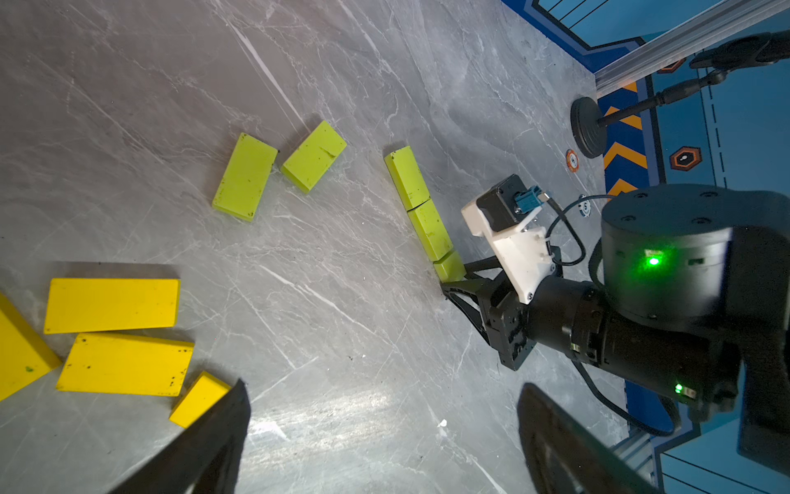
how much the gripper must go left-right, up-down and front-back for touching the green brick at <401, 163>?
Answer:
Right by 1.7 centimeters, up by 2.5 centimeters, forward by 23.8 centimeters.
is the lime-green block at <311, 160> on the gripper's right side
Answer:
No.
Tell me whether the jaws would still fall short of the lime-green block at <311, 160> once pushed 9 centimeters along their axis.
Answer:
Yes.
